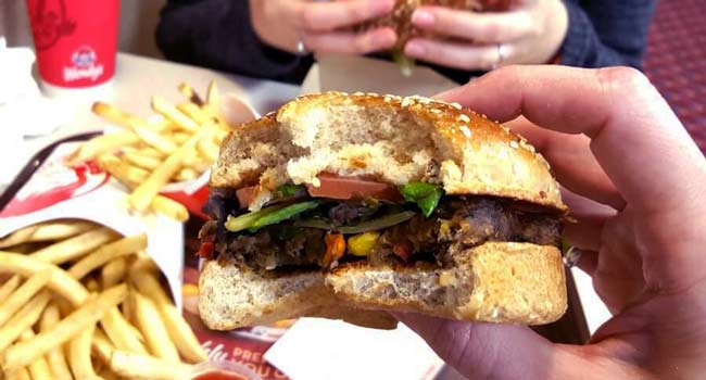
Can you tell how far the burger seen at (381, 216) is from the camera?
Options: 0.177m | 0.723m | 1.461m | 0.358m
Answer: 0.358m
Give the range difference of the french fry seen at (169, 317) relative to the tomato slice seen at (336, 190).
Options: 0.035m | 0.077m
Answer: 0.077m
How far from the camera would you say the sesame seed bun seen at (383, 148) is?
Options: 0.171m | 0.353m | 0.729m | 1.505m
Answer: 0.353m
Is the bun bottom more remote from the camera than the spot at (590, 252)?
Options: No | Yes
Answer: No
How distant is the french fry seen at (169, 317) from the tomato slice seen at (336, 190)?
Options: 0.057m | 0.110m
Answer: 0.110m
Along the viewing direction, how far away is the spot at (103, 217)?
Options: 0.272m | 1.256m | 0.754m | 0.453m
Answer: 0.453m
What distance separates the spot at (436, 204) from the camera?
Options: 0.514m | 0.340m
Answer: 0.340m
